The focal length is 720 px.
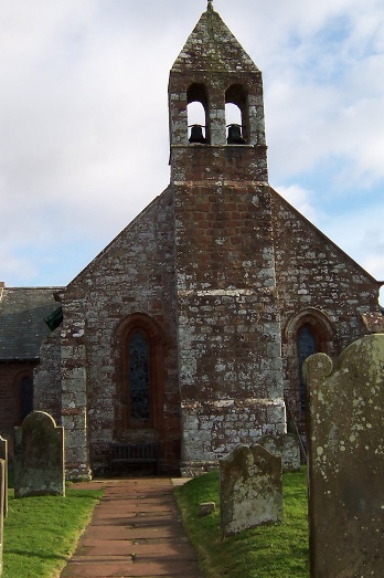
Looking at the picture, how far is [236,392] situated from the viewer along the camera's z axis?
1897 cm

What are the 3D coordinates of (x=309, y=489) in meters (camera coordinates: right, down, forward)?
(1.00, 1.70, 6.07)

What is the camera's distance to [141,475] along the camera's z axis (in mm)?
19630

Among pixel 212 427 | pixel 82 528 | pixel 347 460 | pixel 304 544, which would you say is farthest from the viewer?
pixel 212 427

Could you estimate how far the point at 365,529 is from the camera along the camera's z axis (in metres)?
6.01

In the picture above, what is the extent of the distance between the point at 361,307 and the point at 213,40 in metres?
9.03

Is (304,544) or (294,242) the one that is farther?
(294,242)

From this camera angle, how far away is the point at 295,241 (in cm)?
2134

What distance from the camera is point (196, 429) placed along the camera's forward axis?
18623 millimetres

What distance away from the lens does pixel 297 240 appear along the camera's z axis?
70.1 feet

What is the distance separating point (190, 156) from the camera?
66.9ft

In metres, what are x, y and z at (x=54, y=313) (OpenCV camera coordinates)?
(-4.34, 0.77, 22.70)

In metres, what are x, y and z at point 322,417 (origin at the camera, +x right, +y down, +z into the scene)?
(1.11, 1.09, 6.11)

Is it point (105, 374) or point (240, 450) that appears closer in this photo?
point (240, 450)

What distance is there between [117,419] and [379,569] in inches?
572

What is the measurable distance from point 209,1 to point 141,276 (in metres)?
8.82

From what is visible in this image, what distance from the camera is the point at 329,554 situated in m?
5.94

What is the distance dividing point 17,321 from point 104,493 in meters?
16.2

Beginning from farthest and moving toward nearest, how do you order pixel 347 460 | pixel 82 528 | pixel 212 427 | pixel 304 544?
pixel 212 427 → pixel 82 528 → pixel 304 544 → pixel 347 460

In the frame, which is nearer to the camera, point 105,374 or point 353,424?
point 353,424

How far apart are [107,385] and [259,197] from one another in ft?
22.2

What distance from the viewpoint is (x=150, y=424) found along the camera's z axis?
20.3 m

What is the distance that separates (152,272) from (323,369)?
1485 centimetres
